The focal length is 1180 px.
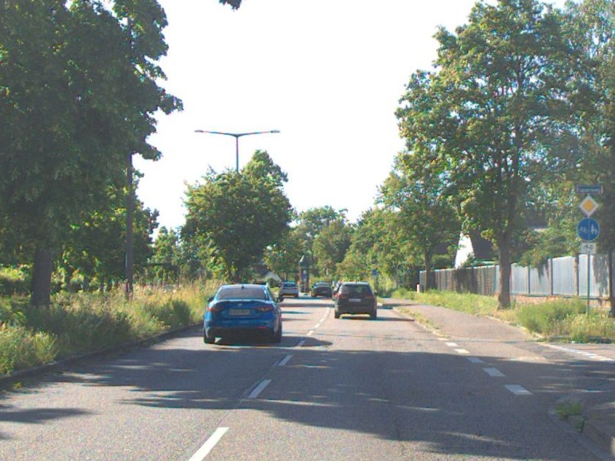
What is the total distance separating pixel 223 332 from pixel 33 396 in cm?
1107

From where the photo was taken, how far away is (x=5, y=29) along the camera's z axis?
2193 cm

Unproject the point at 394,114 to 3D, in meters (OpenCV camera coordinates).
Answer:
(3.14, -3.97, 42.35)

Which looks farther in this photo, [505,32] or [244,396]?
[505,32]

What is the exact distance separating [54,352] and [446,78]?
80.8ft

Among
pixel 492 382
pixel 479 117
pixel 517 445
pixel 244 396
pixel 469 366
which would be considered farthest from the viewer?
pixel 479 117

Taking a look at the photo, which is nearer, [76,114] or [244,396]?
[244,396]

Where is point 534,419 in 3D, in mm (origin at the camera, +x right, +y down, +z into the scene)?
(2571, 2049, 13137)

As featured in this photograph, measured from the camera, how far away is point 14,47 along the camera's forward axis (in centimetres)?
2204

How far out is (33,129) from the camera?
22.0 m

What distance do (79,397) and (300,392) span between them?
3.08 m

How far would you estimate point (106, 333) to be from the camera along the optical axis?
26.0 meters

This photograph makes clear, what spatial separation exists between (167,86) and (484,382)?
949 cm

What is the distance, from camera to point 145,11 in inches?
1158

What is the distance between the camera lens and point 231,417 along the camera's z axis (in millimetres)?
13570

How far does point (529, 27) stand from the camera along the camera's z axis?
42.4m

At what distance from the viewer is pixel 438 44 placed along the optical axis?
141 feet

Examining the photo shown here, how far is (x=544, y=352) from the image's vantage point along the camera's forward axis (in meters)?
25.2

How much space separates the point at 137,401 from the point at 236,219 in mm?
63335

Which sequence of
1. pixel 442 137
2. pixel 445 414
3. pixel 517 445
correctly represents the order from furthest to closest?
pixel 442 137 → pixel 445 414 → pixel 517 445

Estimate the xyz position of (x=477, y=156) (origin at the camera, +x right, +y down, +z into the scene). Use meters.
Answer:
(5.77, -2.38, 39.61)

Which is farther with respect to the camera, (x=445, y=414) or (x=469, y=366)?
(x=469, y=366)

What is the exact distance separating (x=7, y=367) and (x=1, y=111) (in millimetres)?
6284
